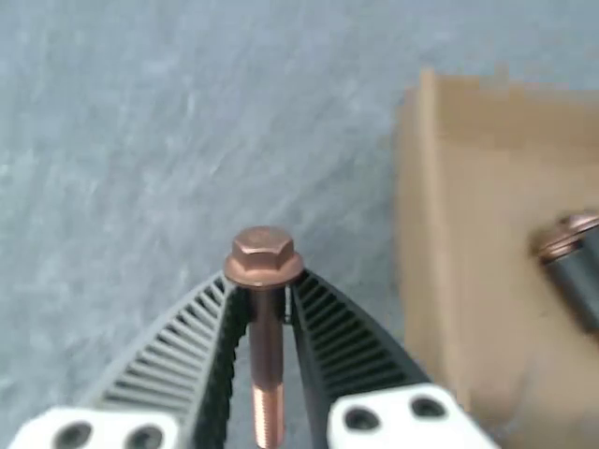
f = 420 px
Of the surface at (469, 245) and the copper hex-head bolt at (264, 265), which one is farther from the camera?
the surface at (469, 245)
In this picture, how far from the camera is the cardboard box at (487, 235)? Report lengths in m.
The cardboard box at (487, 235) sits about 0.184 m away.
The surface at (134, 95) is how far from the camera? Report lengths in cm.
Close to 20.4 cm.
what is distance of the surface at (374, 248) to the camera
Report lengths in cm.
Around 18.0 cm.
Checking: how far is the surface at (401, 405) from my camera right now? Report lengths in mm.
About 75 mm from the camera.
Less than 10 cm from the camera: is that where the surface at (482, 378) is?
nope
